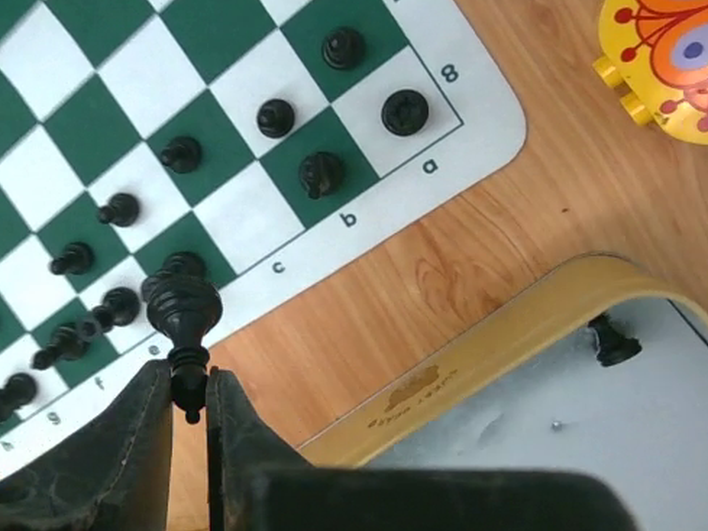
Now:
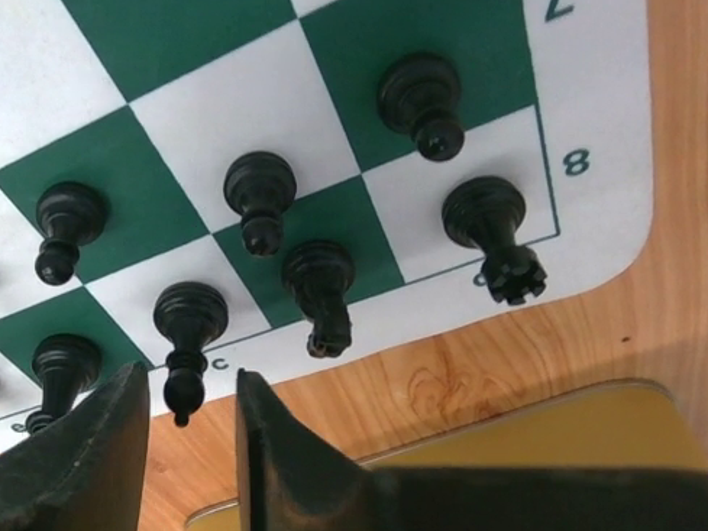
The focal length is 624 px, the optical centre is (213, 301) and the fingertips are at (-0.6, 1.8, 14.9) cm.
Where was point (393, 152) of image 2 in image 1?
[343, 87]
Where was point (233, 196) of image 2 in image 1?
[263, 130]
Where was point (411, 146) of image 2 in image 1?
[351, 82]
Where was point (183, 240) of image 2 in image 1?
[242, 167]
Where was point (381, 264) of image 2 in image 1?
[360, 165]
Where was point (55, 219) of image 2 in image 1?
[175, 163]
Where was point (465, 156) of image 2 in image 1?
[383, 81]
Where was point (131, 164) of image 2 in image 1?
[211, 120]
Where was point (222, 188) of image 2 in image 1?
[258, 127]
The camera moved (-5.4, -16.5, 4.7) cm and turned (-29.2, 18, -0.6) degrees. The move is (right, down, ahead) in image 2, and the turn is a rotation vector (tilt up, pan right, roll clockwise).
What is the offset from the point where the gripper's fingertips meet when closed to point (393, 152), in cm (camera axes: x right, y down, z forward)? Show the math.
In image 1: (343, 87)
Lens distortion: small
Without the rotation = (343, 87) rotated by (29.2, -18, 0.6) degrees = (157, -384)
Shift in y = -384 - 152 = -536 px
Pixels from centre = -384 - 301 = -685 px
Depth = (focal length · move down - pixels from centre · move ahead) / shift = (624 · (-16.5) - (-685) · 4.7) / (-536) = (-10296 - (-3219.5)) / (-536) = -7076.5 / (-536) = 13.2 cm
Right of the camera = (x - centre x) · depth / focal length = (393 - 213) · 13.2 / 624 = 3.8 cm
Down from the camera = (y - centre y) · depth / focal length = (152 - 301) · 13.2 / 624 = -3.2 cm
From the fingertips = (right, down, depth) - fingertips = (3.8, -3.2, 13.2) - (-0.6, 1.8, 14.9) = (4.4, -5.0, -1.7) cm
Would closing now pinch that exact spot? no
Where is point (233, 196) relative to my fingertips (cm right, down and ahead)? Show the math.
In image 1: (263, 130)
Lens distortion: small
Without the rotation = (263, 130) rotated by (29.2, -18, 0.6) degrees = (46, -329)
Shift in y = -329 - 196 = -525 px
Pixels from centre = -329 - 301 = -630 px
Depth = (focal length · move down - pixels from centre · move ahead) / shift = (624 · (-16.5) - (-630) · 4.7) / (-525) = (-10296 - (-2961)) / (-525) = -7335 / (-525) = 14.0 cm
Right of the camera = (x - centre x) · depth / focal length = (233 - 213) · 14.0 / 624 = 0.4 cm
Down from the camera = (y - centre y) · depth / focal length = (196 - 301) · 14.0 / 624 = -2.4 cm
From the fingertips = (right, down, depth) - fingertips = (0.4, -2.4, 14.0) - (-0.6, 1.8, 14.9) = (1.0, -4.2, -0.9) cm
Would closing now pinch that exact spot? no
